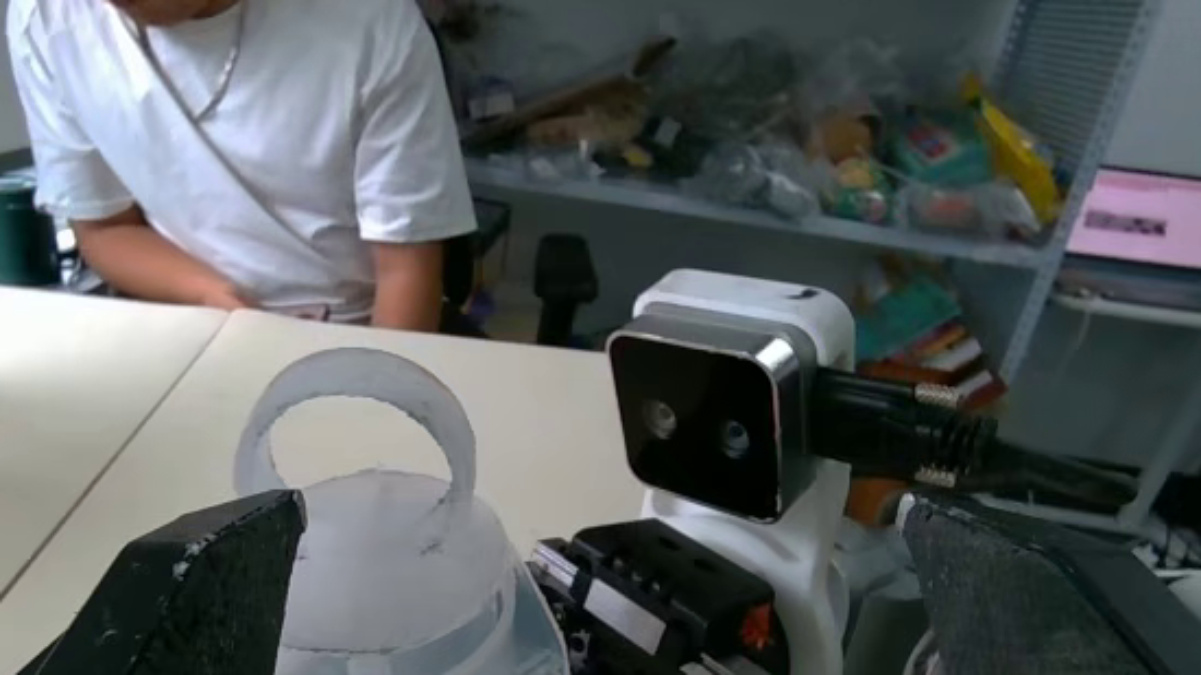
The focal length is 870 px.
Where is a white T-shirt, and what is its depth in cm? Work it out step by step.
Position in the image: (234, 129)
Opposite edges: (36, 160), (447, 107)
Apparent size = sqrt((447 - 36)^2 + (160 - 107)^2) = 414 px
Actual size: about 44.3 cm
Depth = focal length * actual size / apparent size = 870 * 44.3 / 414 = 93.1 cm
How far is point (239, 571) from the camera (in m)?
0.08
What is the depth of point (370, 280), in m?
0.93
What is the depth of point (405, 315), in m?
0.92
